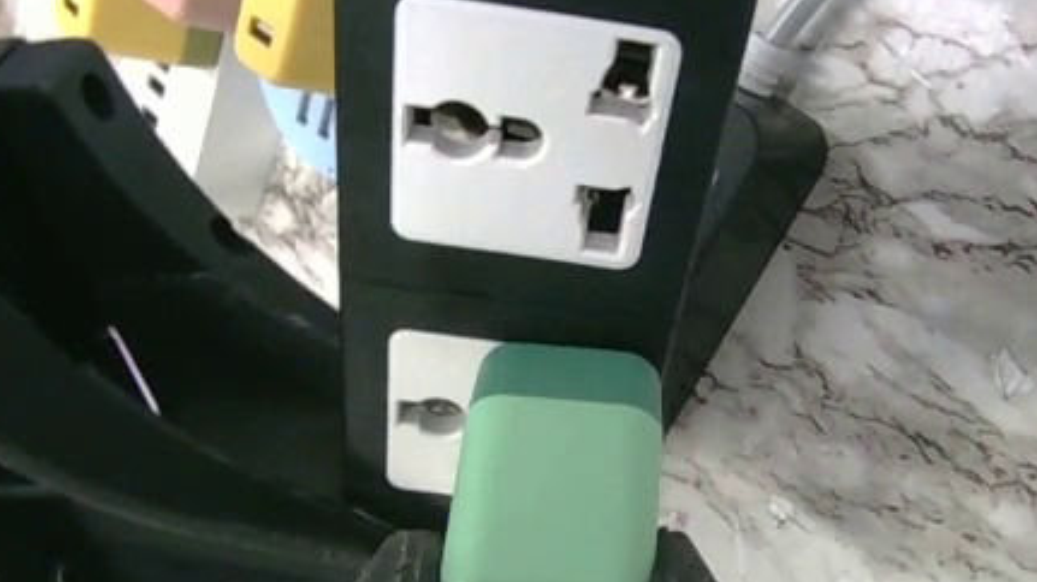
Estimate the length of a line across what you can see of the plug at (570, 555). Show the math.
True span ~ 2.4 cm
Endpoints: (447, 545), (651, 562)
Apparent span = sqrt((651 - 447)**2 + (562 - 545)**2) = 205 px
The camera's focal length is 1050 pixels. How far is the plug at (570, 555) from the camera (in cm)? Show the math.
Distance from the camera = focal length * true span / apparent span = 1050 * 2.4 / 205 = 12.3 cm
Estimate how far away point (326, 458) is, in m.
0.209
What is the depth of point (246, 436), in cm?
20.8
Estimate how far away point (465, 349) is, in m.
0.152
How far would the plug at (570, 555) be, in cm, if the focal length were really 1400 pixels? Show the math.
Distance from the camera = focal length * true span / apparent span = 1400 * 2.4 / 205 = 16.4 cm
